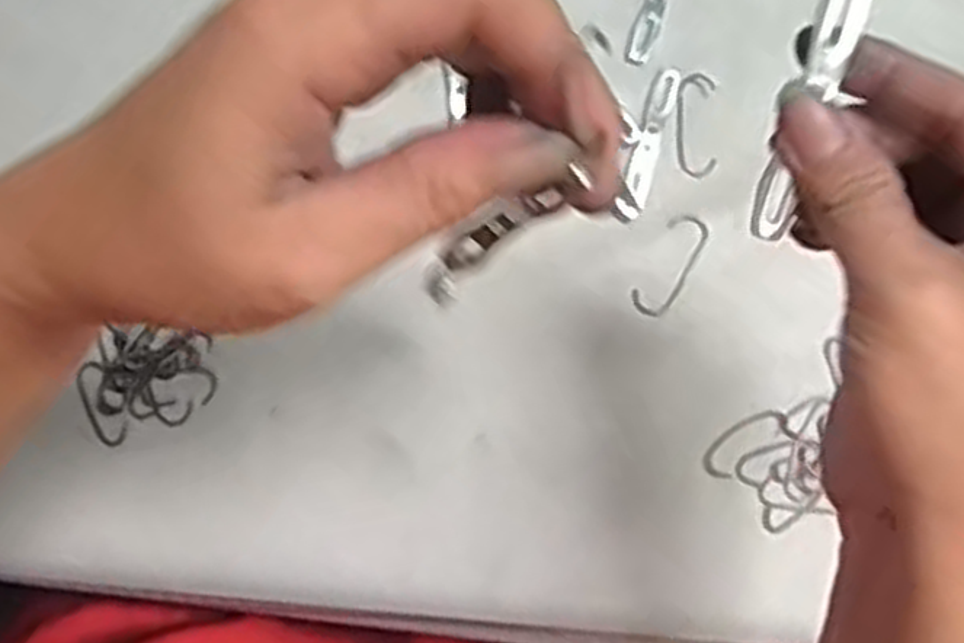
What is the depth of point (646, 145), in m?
0.445
